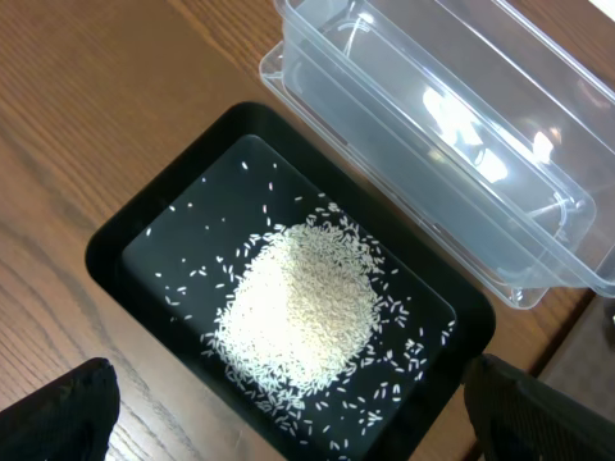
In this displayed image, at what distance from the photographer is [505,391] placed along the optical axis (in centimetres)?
8.1

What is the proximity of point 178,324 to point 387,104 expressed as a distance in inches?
8.83

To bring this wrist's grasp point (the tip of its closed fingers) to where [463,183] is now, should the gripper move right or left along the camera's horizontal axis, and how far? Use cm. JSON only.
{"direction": "right", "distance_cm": 11.3}

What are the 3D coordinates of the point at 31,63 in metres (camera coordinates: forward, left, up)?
(0.351, 0.242, 0.146)

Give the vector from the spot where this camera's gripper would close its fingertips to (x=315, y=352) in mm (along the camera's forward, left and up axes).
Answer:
(237, -12, -64)

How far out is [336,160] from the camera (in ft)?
1.220

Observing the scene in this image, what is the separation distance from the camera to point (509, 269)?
34.6cm

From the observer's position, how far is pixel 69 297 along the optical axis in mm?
313

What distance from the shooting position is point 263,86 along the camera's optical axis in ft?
1.258

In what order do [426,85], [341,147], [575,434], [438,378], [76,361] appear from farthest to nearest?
1. [426,85]
2. [341,147]
3. [438,378]
4. [76,361]
5. [575,434]

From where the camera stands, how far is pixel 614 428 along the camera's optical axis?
63mm

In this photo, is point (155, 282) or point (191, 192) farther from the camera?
point (191, 192)

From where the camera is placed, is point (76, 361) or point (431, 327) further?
point (431, 327)

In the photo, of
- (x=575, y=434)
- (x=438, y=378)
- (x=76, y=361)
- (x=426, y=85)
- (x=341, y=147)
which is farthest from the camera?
(x=426, y=85)

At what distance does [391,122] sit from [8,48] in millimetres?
336

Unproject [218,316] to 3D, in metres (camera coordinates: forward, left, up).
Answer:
(0.326, 0.071, -0.068)

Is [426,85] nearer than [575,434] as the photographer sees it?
No

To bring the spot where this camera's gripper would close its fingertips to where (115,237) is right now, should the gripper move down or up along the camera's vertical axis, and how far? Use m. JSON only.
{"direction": "up", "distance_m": 0.028}

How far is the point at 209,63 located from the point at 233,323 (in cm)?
23.6

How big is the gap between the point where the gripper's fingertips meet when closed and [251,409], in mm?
245

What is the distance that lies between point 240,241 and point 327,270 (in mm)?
76

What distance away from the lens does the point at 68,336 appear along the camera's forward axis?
1.004 ft

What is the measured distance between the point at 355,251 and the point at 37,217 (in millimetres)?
261

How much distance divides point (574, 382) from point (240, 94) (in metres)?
0.387

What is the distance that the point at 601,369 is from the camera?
37.2cm

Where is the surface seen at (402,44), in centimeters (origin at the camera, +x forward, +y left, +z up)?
(41.1, -9.3, 18.3)

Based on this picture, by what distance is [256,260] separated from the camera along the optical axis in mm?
341
